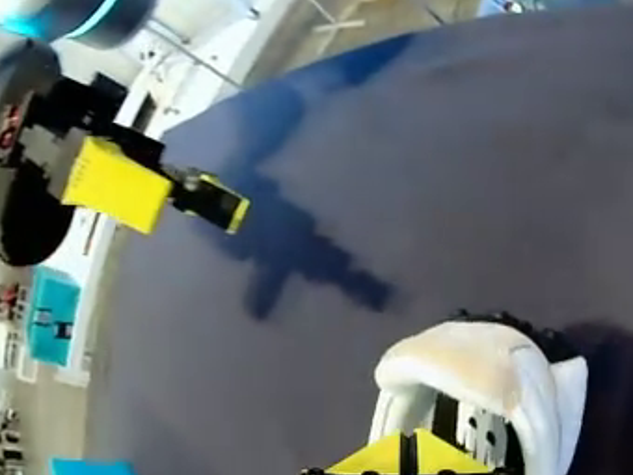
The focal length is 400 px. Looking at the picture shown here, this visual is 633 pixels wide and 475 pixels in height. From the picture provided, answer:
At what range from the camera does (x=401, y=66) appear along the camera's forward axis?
0.373 metres

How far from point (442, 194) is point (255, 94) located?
1.318 ft

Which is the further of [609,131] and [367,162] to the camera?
[367,162]

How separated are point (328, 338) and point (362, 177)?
0.141m

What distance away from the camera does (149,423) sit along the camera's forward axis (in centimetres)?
48.4

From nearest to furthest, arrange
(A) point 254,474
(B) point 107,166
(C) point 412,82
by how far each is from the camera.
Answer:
(B) point 107,166 → (A) point 254,474 → (C) point 412,82

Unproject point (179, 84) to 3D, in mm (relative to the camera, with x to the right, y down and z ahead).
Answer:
(-1326, -1409, 3330)

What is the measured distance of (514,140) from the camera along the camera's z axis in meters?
0.254

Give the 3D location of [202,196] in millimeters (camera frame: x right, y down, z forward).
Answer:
(-72, -26, 237)

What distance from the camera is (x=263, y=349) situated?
14.09 inches

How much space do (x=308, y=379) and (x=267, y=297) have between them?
9.9cm

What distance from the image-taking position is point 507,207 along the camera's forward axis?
241 mm

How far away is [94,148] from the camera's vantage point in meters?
0.132

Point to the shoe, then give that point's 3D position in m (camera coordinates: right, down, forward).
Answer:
(498, 373), at (0.057, 0.044, 0.111)

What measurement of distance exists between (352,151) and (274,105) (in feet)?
0.671

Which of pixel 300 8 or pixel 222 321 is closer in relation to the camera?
pixel 222 321

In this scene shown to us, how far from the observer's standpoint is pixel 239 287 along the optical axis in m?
0.417

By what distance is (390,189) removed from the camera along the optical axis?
0.318 meters
